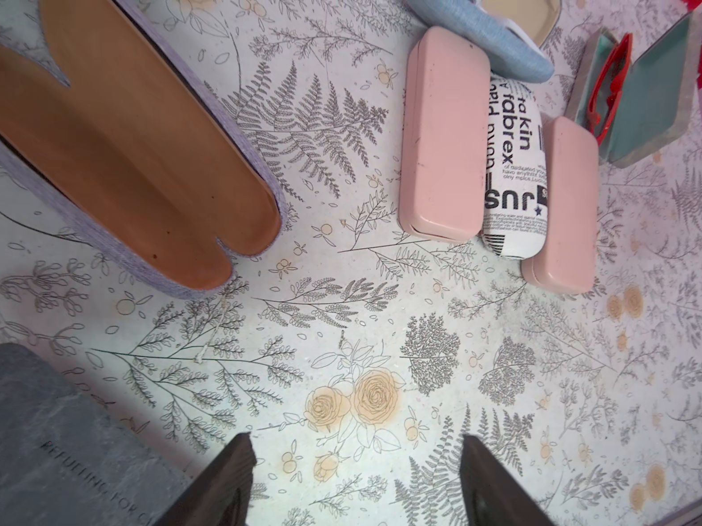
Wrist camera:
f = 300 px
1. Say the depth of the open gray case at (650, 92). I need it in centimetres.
33.8 centimetres
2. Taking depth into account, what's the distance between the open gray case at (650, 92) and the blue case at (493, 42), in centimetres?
23.2 centimetres
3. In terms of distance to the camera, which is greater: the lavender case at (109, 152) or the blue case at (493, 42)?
The blue case
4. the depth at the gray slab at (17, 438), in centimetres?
11.6 centimetres
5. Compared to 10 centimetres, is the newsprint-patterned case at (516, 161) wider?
No
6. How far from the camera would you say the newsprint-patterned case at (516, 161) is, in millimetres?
264 millimetres
